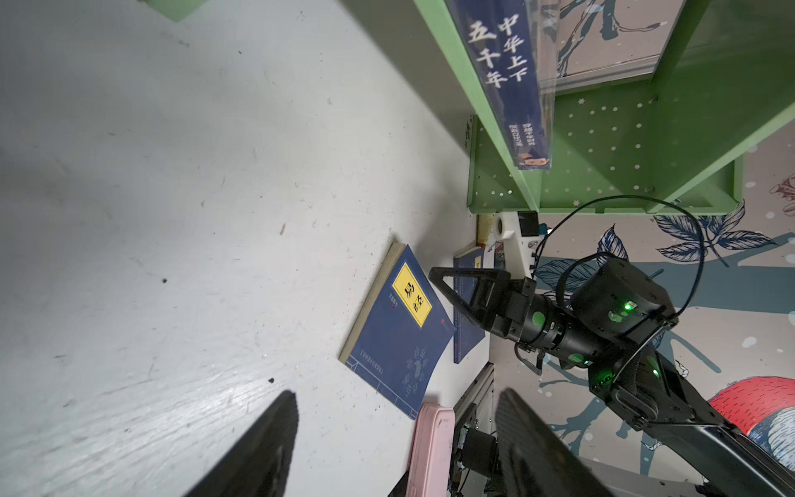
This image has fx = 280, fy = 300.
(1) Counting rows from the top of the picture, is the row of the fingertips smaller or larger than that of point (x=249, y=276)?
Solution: Larger
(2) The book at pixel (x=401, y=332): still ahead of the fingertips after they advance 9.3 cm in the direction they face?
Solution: Yes
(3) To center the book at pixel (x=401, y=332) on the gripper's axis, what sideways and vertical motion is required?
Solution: Right by 1.0 cm; down by 14.5 cm
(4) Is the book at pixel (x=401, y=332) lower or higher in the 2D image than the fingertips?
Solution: Higher
